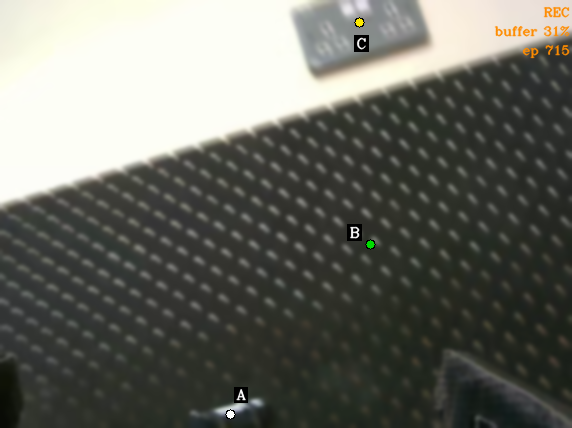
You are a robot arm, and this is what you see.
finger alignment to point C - Right: 12.2 cm / up: 3.4 cm
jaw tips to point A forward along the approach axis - 18.6 cm
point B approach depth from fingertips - 27.1 cm
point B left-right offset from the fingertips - Right: 11.9 cm
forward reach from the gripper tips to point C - 41.7 cm
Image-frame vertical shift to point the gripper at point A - Down
